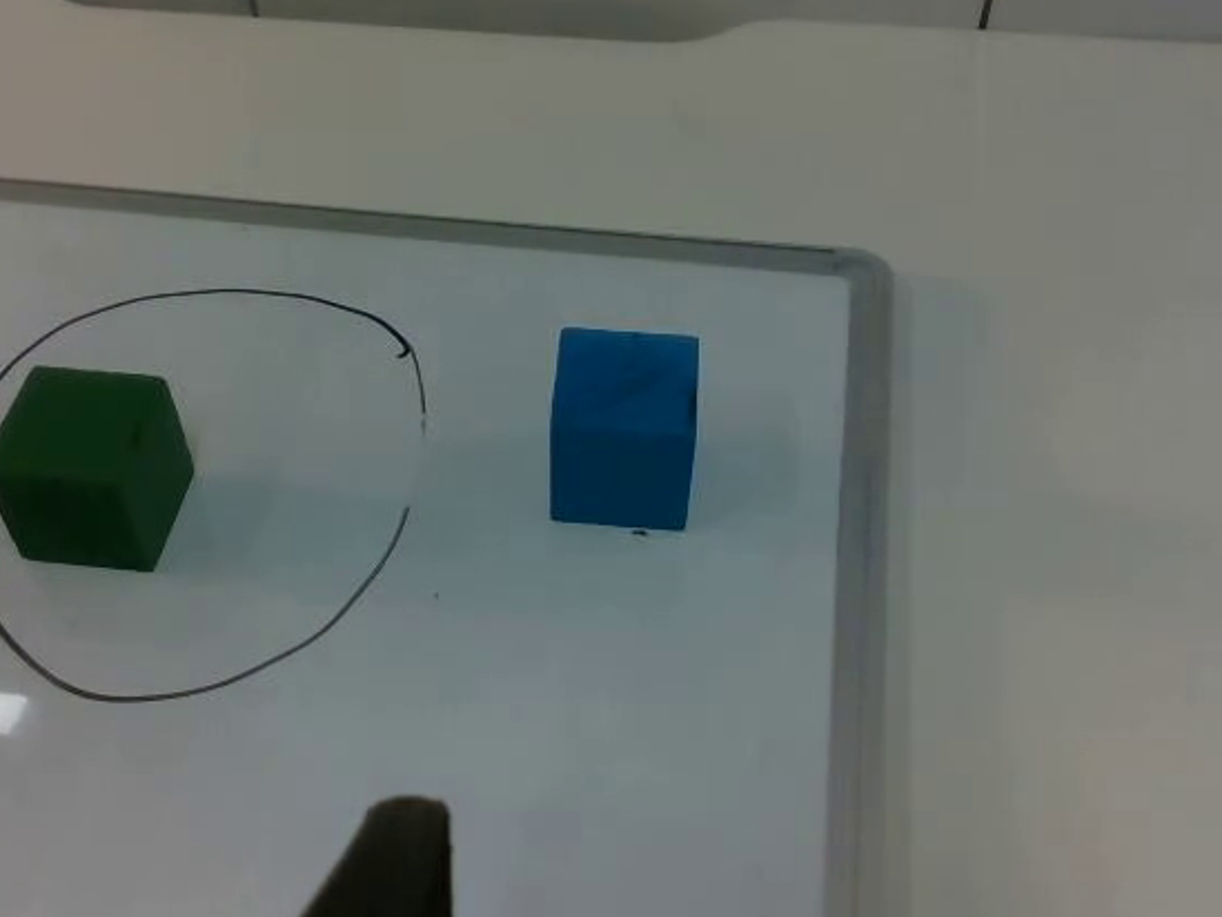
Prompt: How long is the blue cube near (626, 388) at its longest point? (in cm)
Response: ~6.7 cm

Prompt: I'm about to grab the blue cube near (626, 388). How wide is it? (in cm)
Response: ~4.7 cm

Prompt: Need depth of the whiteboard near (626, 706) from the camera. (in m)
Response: ~0.433 m

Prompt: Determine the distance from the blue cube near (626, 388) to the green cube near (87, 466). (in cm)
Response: ~17.9 cm

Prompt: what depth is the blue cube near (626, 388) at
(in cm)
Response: ~45.4 cm

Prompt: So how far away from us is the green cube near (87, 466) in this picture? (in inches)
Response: ~17.4 in

